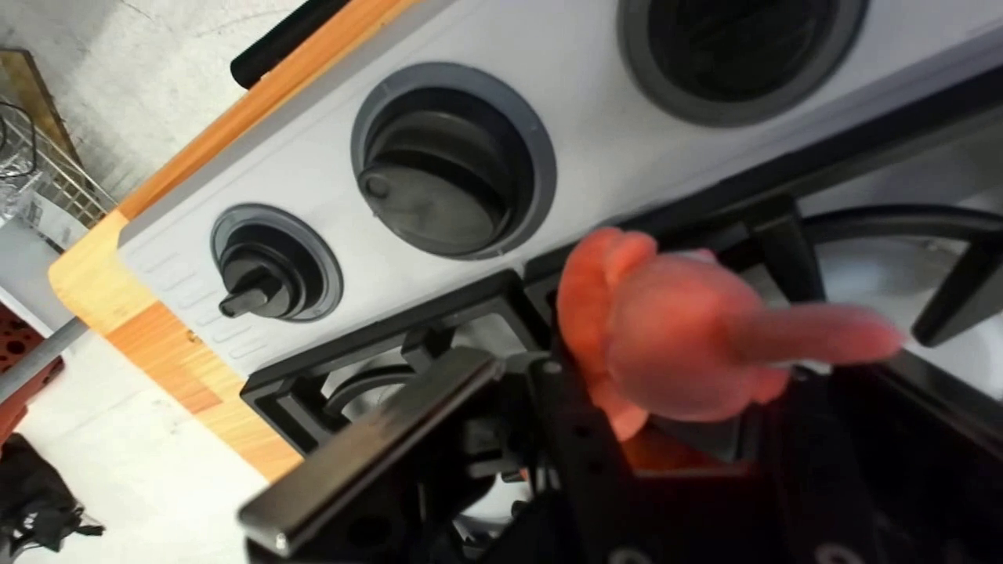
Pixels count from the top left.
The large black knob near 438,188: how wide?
Roughly 45 mm
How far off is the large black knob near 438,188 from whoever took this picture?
Roughly 144 mm
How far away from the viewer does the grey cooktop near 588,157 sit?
Roughly 150 mm
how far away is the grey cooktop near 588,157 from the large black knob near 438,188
Roughly 40 mm
